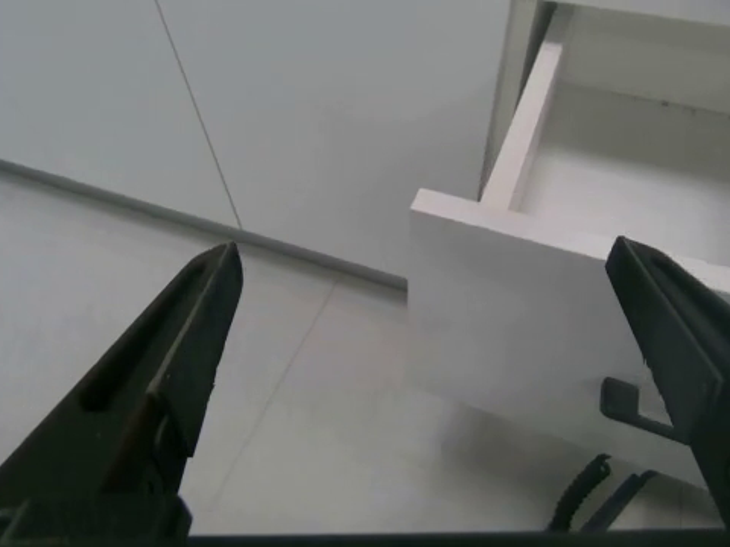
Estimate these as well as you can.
depth to pixel 571,163	50.8 cm
point-to-point distance pixel 613,357–pixel 707,227	26.6 cm
pixel 542,29 vs pixel 379,521 closest	pixel 542,29
pixel 143,40 or pixel 307,447 farther away	pixel 307,447
lens-to-pixel 613,357 distance	27.5 cm
measured depth of pixel 707,227	45.1 cm
3D distance between pixel 307,447 and pixel 571,163	48.4 cm
true distance pixel 143,40 to pixel 542,29	42.9 cm
